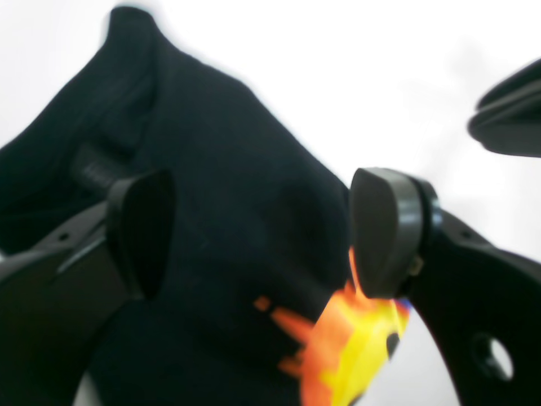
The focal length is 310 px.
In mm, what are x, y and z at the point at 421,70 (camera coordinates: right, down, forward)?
(112, -98, 227)

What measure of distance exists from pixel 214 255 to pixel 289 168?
67 mm

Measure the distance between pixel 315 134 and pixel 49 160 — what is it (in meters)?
0.167

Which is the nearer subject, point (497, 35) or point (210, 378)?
point (210, 378)

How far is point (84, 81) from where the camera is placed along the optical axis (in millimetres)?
190

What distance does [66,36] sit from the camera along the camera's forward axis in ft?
0.806

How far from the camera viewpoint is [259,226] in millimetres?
177

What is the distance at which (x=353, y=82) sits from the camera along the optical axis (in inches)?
8.89

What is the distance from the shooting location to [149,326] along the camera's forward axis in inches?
6.45

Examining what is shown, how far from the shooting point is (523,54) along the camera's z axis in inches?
8.97

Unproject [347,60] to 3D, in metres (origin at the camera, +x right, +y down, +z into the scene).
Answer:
(0.058, -0.108, 0.231)

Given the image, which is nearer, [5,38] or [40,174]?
[40,174]

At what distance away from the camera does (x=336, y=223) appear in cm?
17.6

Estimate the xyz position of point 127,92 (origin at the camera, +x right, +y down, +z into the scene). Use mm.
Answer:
(-89, -69, 190)

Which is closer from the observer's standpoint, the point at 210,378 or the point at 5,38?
the point at 210,378

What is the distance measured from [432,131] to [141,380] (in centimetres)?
23.7

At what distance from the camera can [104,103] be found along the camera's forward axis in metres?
0.185

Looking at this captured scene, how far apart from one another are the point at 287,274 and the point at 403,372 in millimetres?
89

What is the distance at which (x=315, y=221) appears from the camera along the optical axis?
177 millimetres

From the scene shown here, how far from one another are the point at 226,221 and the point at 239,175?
1.13 inches

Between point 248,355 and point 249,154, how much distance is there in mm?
113
